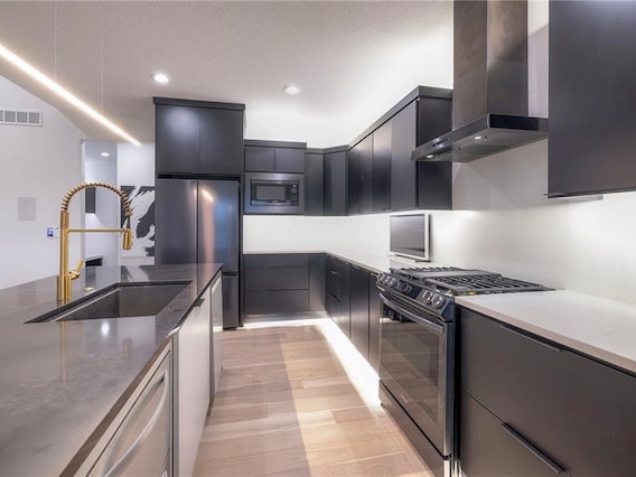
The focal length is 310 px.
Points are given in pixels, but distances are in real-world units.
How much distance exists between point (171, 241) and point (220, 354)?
1.76 metres

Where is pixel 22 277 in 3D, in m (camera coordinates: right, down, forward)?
(-4.12, 0.54, 4.37)

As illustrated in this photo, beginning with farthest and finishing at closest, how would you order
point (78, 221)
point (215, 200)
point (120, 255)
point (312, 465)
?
point (120, 255) > point (78, 221) > point (215, 200) > point (312, 465)

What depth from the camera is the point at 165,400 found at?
0.97 metres

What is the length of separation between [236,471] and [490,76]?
2.57m

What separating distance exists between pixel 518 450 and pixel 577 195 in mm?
986

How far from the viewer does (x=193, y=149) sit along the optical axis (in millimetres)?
3763

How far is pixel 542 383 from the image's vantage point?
1072 mm

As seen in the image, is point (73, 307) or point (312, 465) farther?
point (312, 465)

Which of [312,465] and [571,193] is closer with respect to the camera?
[571,193]

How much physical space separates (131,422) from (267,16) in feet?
8.44

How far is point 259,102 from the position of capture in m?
3.91

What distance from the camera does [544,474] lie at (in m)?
1.05

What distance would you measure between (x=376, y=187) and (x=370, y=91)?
4.16 feet

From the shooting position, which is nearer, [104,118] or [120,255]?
[104,118]

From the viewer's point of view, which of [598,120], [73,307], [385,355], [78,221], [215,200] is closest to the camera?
[598,120]

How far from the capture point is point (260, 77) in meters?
3.21

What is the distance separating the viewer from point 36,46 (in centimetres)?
262

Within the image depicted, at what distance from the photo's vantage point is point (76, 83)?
10.6 ft

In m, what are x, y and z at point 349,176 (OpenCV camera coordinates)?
(0.42, -0.82, 4.10)

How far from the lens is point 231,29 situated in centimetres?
242

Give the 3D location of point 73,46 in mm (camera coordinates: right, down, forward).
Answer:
(-2039, -1602, 2601)

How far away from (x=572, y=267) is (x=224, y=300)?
3.37m
